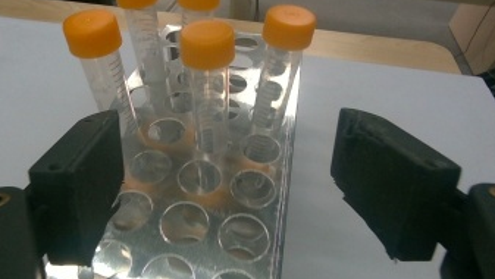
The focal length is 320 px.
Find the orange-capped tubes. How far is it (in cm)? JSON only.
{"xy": [207, 46], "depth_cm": 11.6}
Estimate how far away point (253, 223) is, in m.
0.126
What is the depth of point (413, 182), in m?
0.070
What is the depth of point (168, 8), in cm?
200.4
